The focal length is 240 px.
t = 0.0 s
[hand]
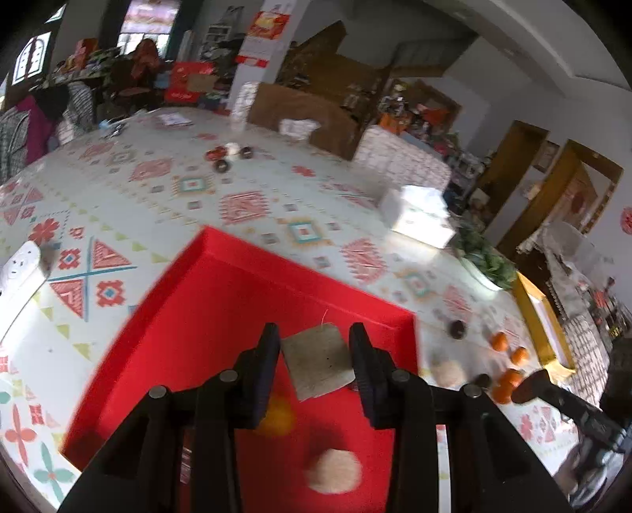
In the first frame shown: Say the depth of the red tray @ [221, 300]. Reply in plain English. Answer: The depth of the red tray @ [221, 300] is 0.203 meters.
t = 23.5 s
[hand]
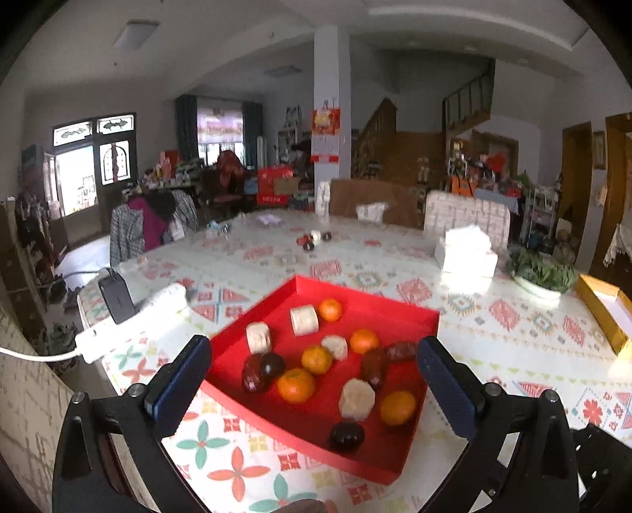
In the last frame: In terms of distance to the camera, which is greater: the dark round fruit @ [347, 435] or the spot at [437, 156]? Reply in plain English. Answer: Between the dark round fruit @ [347, 435] and the spot at [437, 156], the greater distance from the camera belongs to the spot at [437, 156].
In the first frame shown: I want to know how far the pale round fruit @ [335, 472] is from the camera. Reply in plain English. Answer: In camera coordinates, the pale round fruit @ [335, 472] has a depth of 0.113 meters.
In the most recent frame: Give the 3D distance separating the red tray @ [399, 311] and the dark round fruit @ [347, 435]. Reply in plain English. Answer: From the red tray @ [399, 311] to the dark round fruit @ [347, 435] it is 0.202 meters.
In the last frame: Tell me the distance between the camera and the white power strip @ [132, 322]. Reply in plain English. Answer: From the lens, the white power strip @ [132, 322] is about 0.281 meters away.
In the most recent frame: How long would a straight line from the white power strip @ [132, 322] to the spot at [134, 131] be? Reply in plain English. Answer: Measured point to point, the white power strip @ [132, 322] and the spot at [134, 131] are 5.326 meters apart.
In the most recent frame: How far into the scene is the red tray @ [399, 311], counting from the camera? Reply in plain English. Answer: Judging by eye, the red tray @ [399, 311] is 0.325 meters from the camera.
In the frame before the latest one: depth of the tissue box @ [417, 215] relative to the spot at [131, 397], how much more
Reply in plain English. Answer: Along the optical axis, the tissue box @ [417, 215] is offset behind the spot at [131, 397] by 0.290 meters.
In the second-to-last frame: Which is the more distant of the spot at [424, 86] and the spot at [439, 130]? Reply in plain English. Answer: Out of the spot at [424, 86] and the spot at [439, 130], the one further from the camera is the spot at [424, 86].
